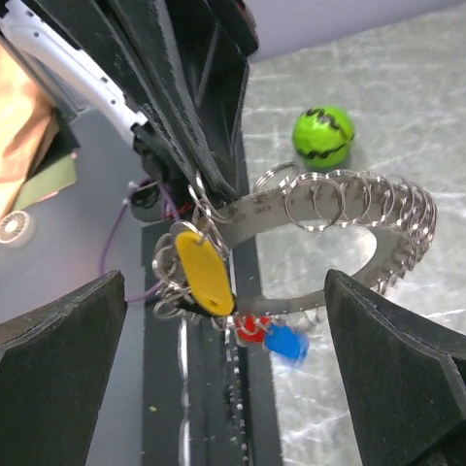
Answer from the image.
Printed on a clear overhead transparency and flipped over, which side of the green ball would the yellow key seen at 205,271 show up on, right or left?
right
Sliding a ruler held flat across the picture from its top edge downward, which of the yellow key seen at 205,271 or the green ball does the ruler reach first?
the green ball
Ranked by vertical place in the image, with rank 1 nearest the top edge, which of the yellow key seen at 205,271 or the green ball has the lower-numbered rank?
the green ball
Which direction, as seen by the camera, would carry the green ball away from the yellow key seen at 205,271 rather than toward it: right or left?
right
